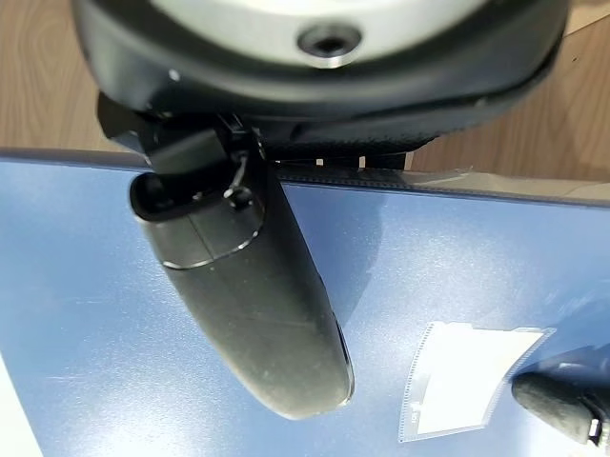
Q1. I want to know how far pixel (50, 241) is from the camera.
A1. 100 millimeters

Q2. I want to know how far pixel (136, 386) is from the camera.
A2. 128 millimeters

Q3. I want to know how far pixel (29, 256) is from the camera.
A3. 101 millimeters

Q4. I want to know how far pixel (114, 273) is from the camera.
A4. 107 millimeters

